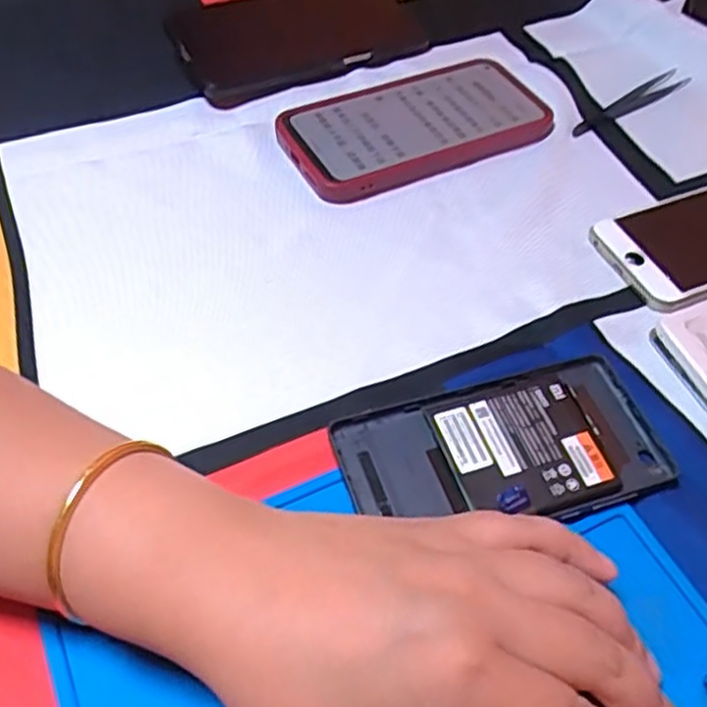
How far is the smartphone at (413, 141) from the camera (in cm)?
45.2
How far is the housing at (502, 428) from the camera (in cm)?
31.6
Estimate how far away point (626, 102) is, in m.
0.481
